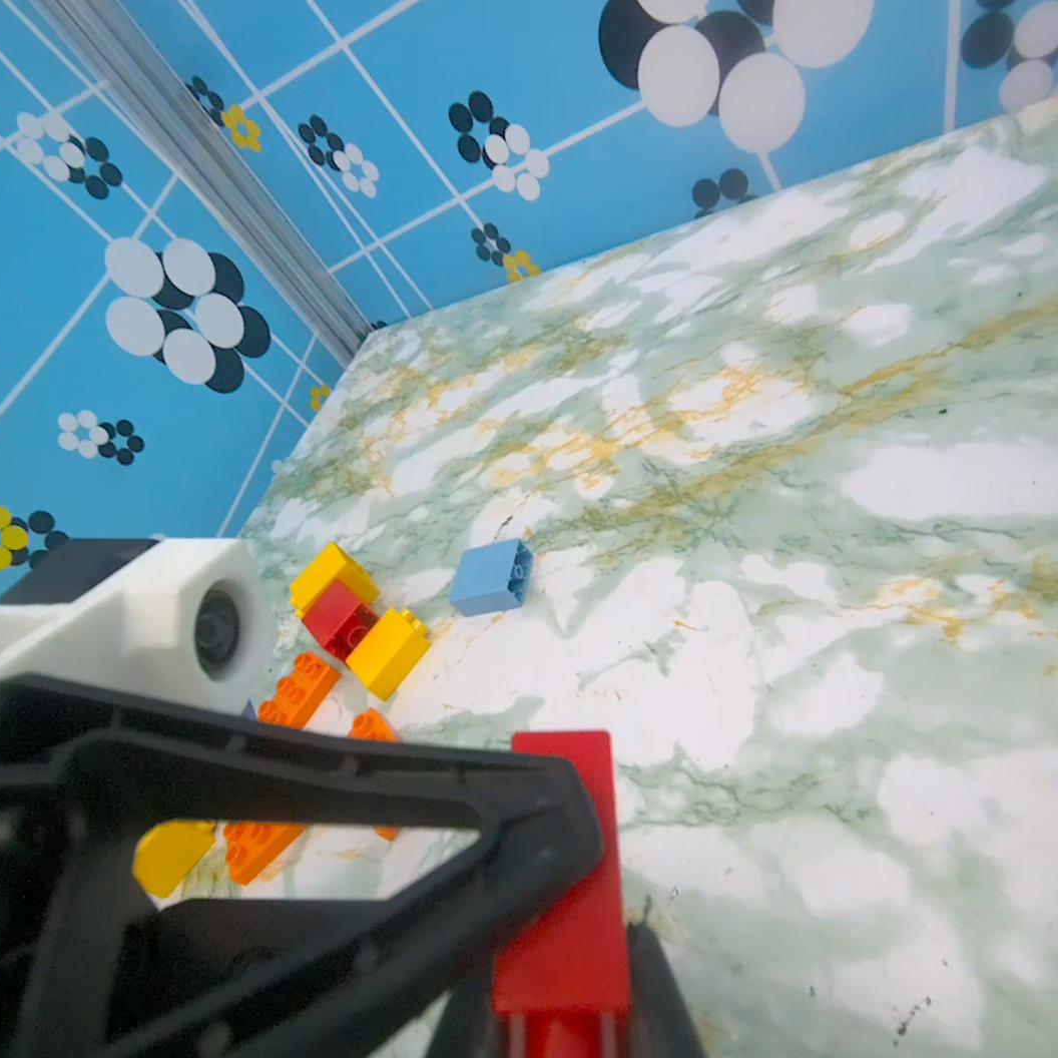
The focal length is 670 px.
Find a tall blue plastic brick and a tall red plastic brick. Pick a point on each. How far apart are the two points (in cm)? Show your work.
Tall blue plastic brick: pixel (494, 569), depth ~ 35.2 cm
Tall red plastic brick: pixel (561, 987), depth ~ 7.4 cm
Offset across the image ~ 5.6 cm
Depth offset = 35.2 - 7.4 = 27.8 cm
Distance = sqrt(offset across the image**2 + depth offset**2) = sqrt(5.6**2 + 27.8**2) = 28.4 cm
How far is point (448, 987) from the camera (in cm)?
7.2
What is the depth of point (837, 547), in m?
0.27
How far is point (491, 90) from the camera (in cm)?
51.4
